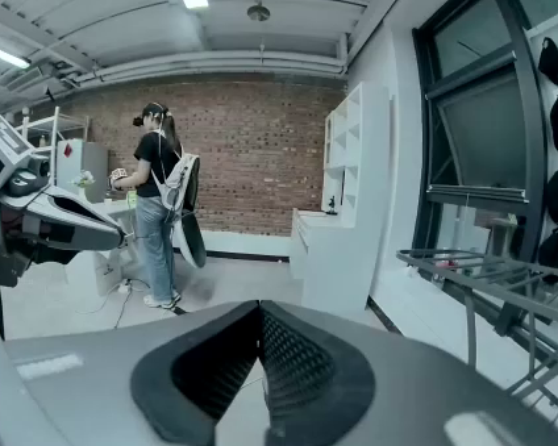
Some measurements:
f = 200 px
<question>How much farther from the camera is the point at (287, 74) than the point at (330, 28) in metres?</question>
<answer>0.56</answer>
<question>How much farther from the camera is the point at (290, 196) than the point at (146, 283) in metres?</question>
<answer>0.86</answer>
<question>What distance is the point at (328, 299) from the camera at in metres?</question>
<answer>1.63</answer>
